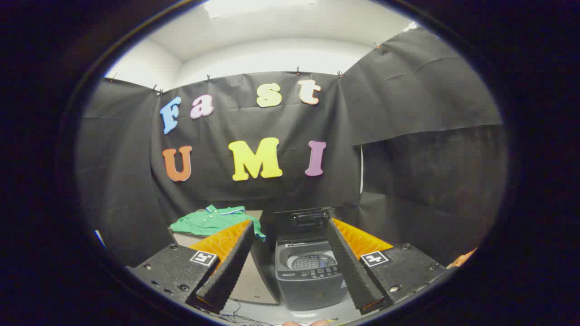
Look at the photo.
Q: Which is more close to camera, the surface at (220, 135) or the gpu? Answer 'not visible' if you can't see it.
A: not visible
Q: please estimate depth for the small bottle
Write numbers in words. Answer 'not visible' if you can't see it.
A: not visible
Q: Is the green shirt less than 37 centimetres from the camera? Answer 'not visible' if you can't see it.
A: no
